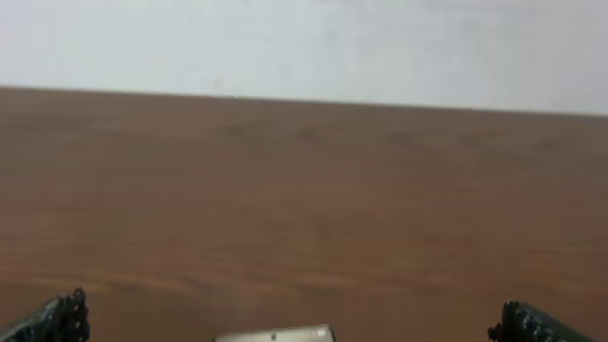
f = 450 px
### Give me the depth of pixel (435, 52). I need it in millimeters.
About 595 mm.

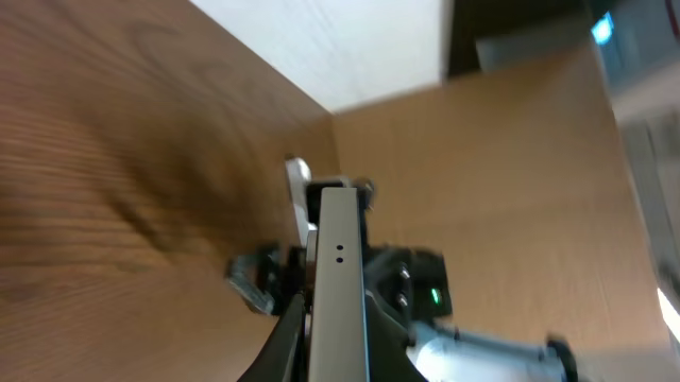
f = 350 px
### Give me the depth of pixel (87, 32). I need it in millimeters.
About 315 mm.

